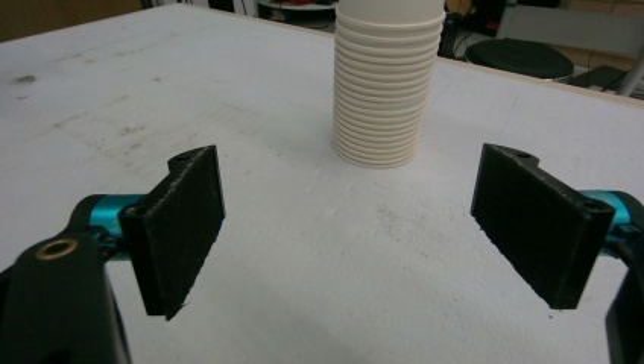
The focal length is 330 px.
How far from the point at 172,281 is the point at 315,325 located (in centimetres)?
10.8

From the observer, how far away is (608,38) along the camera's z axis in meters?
1.46

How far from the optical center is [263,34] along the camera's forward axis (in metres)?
0.52

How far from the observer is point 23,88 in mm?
374

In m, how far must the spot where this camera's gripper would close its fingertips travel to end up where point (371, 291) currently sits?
0.09

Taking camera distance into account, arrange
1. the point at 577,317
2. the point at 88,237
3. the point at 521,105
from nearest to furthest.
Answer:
the point at 88,237 → the point at 577,317 → the point at 521,105

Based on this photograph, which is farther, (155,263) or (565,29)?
(565,29)

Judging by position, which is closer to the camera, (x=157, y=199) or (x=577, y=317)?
(x=157, y=199)

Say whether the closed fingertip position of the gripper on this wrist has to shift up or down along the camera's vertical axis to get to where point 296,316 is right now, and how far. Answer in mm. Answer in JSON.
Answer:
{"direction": "down", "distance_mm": 63}

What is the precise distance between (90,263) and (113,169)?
0.782ft

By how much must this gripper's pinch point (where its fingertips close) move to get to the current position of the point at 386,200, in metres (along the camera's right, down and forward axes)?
(0.037, 0.007, 0.123)

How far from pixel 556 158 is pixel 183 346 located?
30.5 cm

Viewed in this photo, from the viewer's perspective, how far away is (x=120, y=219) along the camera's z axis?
0.07 metres

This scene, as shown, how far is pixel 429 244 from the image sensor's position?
20.6 centimetres

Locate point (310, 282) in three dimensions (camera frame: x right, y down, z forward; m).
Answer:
(-0.006, 0.057, 0.186)

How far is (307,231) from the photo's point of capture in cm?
21.4

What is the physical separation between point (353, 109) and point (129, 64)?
35.0 cm

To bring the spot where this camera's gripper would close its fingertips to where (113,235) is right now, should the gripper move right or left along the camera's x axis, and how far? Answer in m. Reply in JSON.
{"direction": "left", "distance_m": 0.057}

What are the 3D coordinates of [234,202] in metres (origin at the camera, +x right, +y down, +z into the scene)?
(-0.062, 0.015, 0.234)

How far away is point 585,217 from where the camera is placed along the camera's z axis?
0.228ft

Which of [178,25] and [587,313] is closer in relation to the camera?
[587,313]

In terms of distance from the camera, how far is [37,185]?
24.8cm

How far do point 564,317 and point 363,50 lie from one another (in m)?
0.19

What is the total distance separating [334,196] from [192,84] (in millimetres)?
248

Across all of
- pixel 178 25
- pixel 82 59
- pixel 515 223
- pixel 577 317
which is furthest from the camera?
pixel 178 25

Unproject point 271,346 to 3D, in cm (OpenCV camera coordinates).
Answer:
(-2.5, 8.0, 15.9)

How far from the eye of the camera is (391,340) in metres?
0.16
